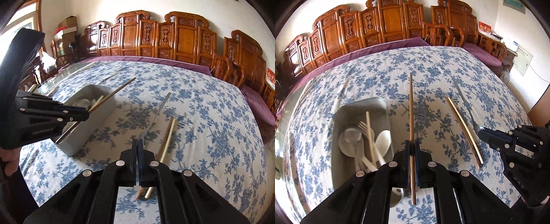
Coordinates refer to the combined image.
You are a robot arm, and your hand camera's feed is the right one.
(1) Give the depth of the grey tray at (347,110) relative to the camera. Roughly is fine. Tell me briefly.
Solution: The camera sees the grey tray at (347,110) at a depth of 0.21 m.
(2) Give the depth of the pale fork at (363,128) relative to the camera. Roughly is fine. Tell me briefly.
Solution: The camera sees the pale fork at (363,128) at a depth of 0.21 m.
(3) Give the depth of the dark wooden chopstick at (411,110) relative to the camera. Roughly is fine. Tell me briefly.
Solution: The camera sees the dark wooden chopstick at (411,110) at a depth of 0.15 m.
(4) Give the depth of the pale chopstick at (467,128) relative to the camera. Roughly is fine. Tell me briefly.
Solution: The camera sees the pale chopstick at (467,128) at a depth of 0.23 m.
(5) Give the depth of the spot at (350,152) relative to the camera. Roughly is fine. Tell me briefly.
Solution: The camera sees the spot at (350,152) at a depth of 0.18 m.
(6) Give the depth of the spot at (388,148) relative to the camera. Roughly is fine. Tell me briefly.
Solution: The camera sees the spot at (388,148) at a depth of 0.19 m.
